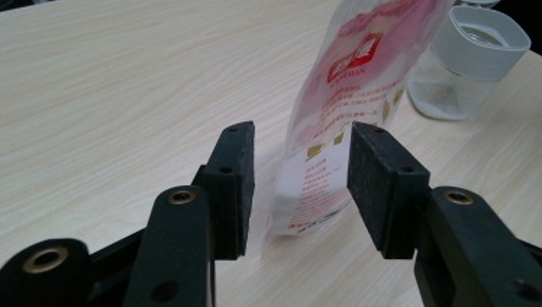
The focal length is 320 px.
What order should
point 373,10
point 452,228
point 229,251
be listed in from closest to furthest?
1. point 452,228
2. point 229,251
3. point 373,10

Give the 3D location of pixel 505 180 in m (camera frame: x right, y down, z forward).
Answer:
(0.247, 0.028, 0.320)

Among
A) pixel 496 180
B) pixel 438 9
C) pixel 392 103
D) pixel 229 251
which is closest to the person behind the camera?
pixel 229 251

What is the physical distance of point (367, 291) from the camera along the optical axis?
0.240m

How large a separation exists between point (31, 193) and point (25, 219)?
0.023 m

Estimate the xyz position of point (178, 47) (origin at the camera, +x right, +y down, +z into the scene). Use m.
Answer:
(-0.115, -0.133, 0.395)

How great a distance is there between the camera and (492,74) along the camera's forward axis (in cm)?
30.3

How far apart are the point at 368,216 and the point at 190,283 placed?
60 millimetres

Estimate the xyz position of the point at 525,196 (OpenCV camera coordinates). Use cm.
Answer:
(26.1, 4.4, 31.1)

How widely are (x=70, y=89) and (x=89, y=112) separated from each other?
4.2 cm

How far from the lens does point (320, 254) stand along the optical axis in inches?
9.99

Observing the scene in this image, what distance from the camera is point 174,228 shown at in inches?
2.54

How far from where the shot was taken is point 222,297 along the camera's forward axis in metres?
0.228

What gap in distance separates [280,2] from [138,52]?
238 millimetres

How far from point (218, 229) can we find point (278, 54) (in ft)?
1.173

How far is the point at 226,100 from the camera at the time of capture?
34.7 cm

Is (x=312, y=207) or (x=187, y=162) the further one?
(x=187, y=162)

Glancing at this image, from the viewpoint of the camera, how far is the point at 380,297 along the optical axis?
9.37 inches

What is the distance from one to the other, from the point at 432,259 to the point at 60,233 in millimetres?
265

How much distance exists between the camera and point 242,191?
0.083m

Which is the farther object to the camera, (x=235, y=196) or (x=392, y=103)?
(x=392, y=103)

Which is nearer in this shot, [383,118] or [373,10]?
[373,10]

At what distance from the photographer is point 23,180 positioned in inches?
10.52
